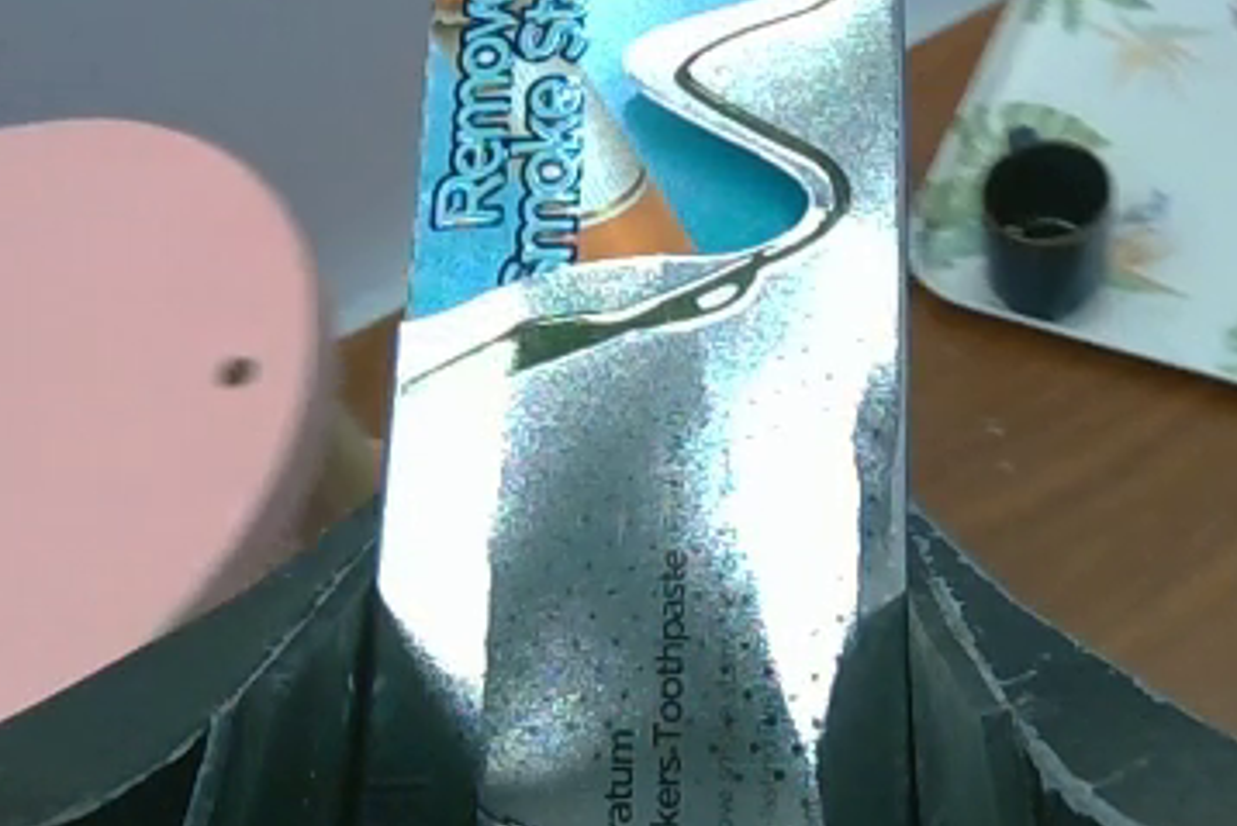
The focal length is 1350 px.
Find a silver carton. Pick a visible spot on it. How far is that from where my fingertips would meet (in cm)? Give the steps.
Where the fingertips would meet: pixel (652, 507), depth ≈ 14.8 cm
Silver carton: pixel (640, 772), depth ≈ 10.5 cm
Forward = object depth - fingertip depth = 10.5 - 14.8 = -4.3 cm
Right of the fingertips ≈ 0.1 cm
Down from the fingertips ≈ 1.4 cm
Distance = √(forward² + right² + down²) = √((-4.3)² + 0.1² + 1.4²) = 4.5 cm
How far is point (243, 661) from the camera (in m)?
0.091
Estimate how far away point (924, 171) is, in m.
0.765
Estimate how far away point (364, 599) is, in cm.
10.8
